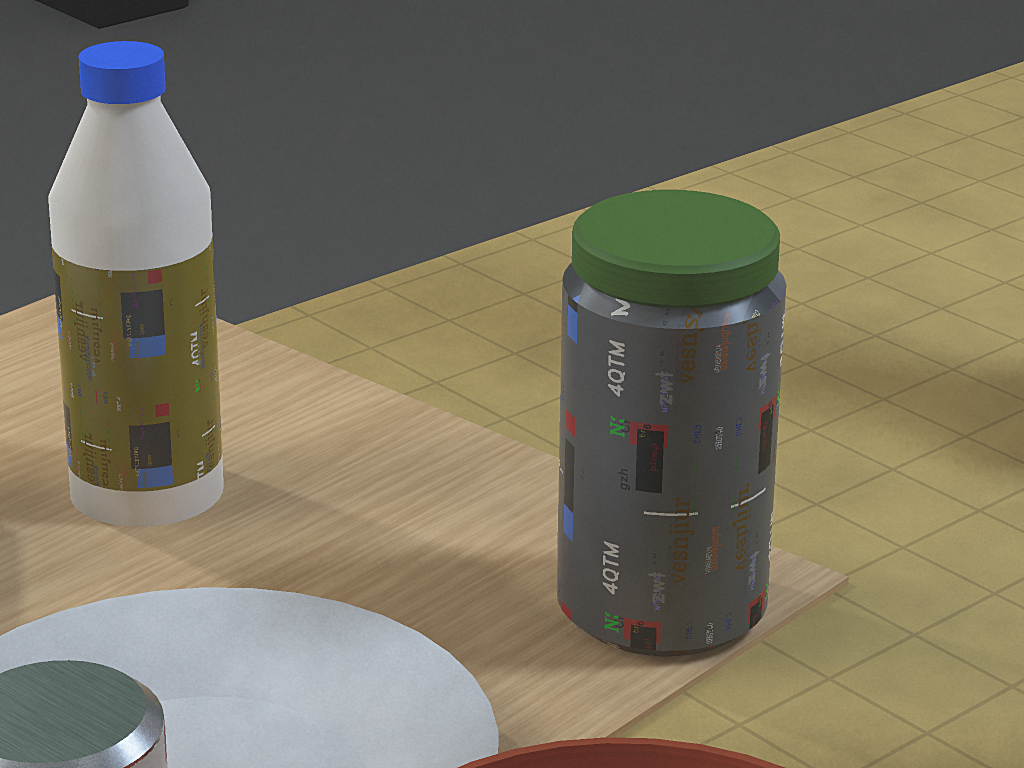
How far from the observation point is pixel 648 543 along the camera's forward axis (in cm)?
89.2

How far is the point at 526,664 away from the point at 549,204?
77.69 inches

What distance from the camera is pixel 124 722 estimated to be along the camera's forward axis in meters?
0.638

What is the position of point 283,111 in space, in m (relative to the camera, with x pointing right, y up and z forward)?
(-0.267, 0.318, 3.113)

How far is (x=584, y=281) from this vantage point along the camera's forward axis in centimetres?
87.8

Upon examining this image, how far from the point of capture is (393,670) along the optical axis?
879 mm

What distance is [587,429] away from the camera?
0.888 meters

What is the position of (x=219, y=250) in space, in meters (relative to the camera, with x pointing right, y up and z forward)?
(-0.301, 0.138, 2.746)

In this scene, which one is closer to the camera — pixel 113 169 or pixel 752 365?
pixel 752 365

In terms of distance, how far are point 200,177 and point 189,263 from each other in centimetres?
3.2

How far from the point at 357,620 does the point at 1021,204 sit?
52.6 cm

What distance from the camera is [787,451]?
3.484 ft

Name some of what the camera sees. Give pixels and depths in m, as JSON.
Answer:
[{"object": "jar", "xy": [669, 420], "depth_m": 0.871}]

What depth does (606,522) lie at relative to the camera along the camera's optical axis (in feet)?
2.940

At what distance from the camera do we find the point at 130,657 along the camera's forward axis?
35.15 inches

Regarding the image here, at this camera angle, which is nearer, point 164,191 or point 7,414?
point 164,191

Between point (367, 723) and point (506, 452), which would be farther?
point (506, 452)

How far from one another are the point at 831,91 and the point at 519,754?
2508mm
